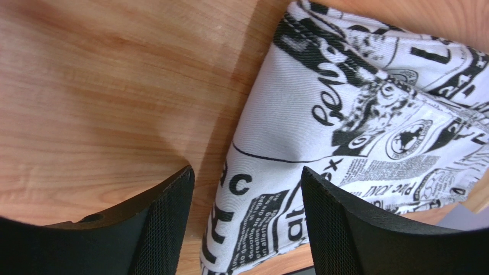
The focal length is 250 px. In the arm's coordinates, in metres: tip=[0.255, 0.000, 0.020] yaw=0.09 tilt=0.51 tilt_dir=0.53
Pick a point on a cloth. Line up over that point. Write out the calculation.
Cloth: at (365, 111)
Spot straight below the gripper: (246, 171)
Gap right in the image ≈ 0.069 m
Gap up in the image ≈ 0.032 m
Image right, in the arm's axes = (cos(yaw), sin(yaw)) = (cos(0.09), sin(0.09)) = (0.996, 0.090)
Image up, in the arm's axes = (-sin(yaw), cos(yaw)) = (-0.090, 0.996)
Move = gap right × image right + gap up × image up = 0.069 × (0.996, 0.090) + 0.032 × (-0.090, 0.996) = (0.066, 0.038) m
New position = tip + move = (0.255, 0.000) + (0.066, 0.038) = (0.321, 0.038) m
Length of the move = √(0.066² + 0.038²) = 0.076 m
Lined up already (within 0.02 m)? 0.076 ≥ 0.02, so no
